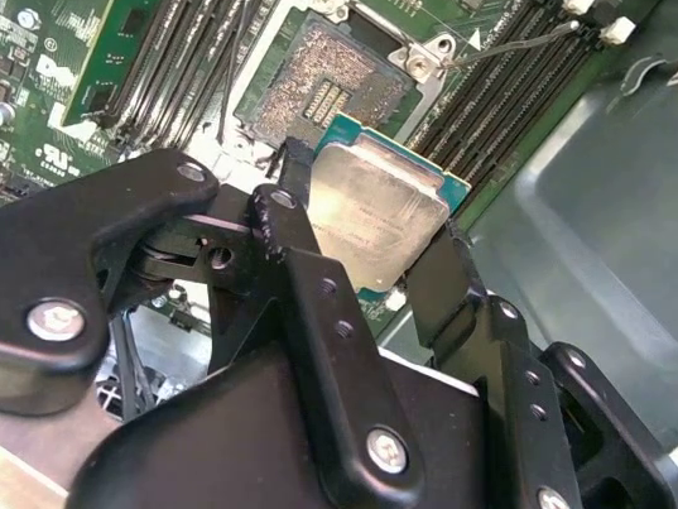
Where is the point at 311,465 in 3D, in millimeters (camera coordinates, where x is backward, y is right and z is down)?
(-64, -3, 26)

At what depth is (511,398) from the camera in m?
0.09

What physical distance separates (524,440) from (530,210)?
15.2 centimetres

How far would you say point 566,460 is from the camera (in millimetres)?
79

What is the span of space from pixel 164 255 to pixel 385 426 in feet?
0.19

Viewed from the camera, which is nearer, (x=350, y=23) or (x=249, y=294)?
(x=249, y=294)

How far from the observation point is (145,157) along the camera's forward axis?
99 millimetres

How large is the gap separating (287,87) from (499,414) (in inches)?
6.61

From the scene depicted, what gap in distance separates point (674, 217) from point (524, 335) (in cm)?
7.2

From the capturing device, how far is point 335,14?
197mm

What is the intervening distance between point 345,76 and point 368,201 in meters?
0.09

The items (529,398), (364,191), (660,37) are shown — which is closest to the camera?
(529,398)

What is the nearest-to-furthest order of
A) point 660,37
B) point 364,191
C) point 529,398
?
point 529,398 → point 364,191 → point 660,37

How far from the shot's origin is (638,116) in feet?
0.60

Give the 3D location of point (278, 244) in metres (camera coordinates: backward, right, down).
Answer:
(-0.094, -0.011, -0.002)

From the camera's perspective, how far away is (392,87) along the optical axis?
0.21 m

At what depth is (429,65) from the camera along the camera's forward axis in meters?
0.20

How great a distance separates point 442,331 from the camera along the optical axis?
0.13 m

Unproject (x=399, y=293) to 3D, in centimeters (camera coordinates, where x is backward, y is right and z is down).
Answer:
(-24.3, 2.9, 1.9)

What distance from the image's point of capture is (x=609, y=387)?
0.11 m

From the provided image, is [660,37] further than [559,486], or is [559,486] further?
[660,37]

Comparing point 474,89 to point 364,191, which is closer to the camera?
point 364,191
